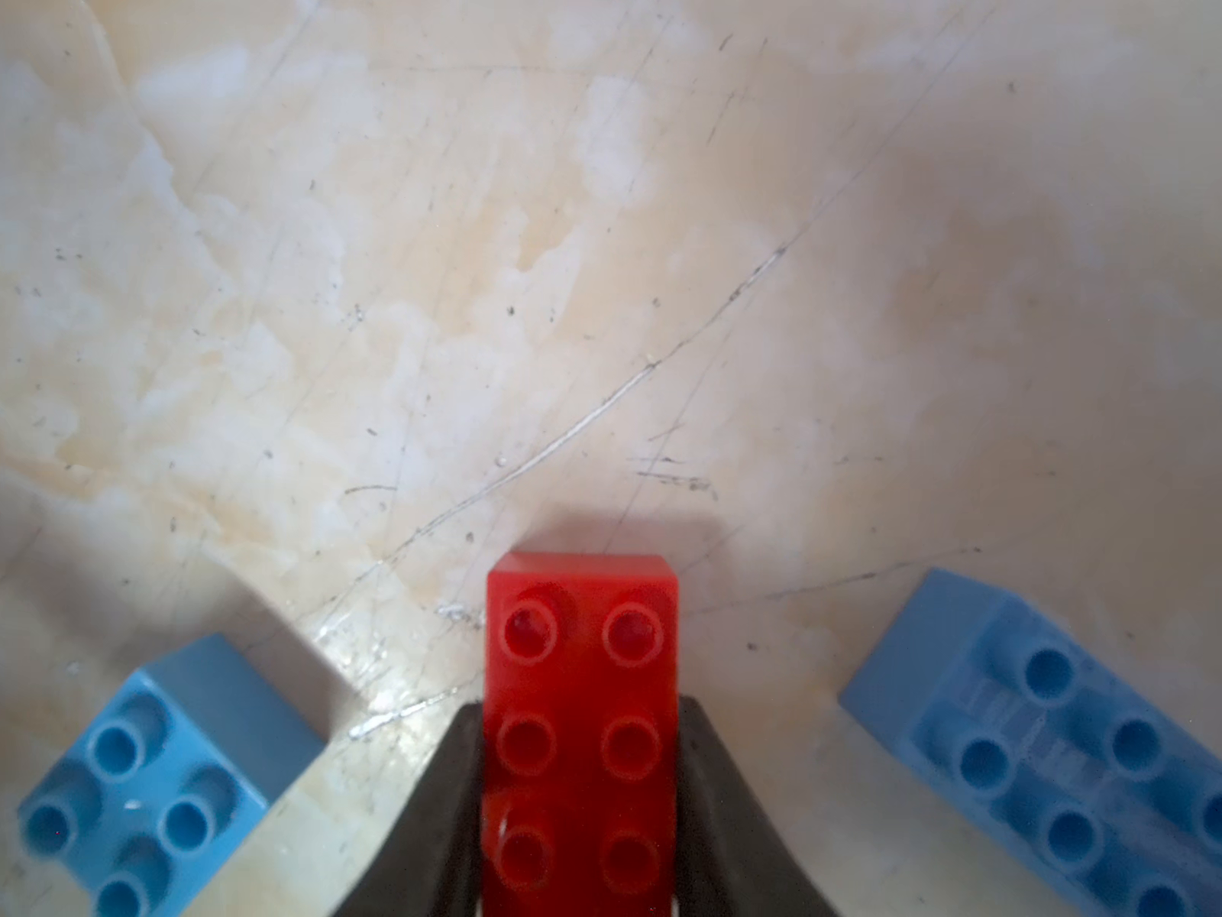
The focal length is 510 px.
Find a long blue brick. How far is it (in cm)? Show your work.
Position in the image: (1071, 756)
Edge pixels: (1020, 861), (1149, 702)
Apparent size = √((1149 − 1020)² + (861 − 702)²) = 205 px
Physical size ≈ 3.0 cm
Distance from the camera = focal length × physical size / apparent size = 510 × 3.0 / 205 = 7.5 cm
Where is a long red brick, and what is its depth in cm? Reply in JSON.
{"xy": [580, 626], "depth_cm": 8.3}
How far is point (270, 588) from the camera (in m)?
0.106
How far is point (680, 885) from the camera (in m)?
0.083
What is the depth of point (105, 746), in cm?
8.5
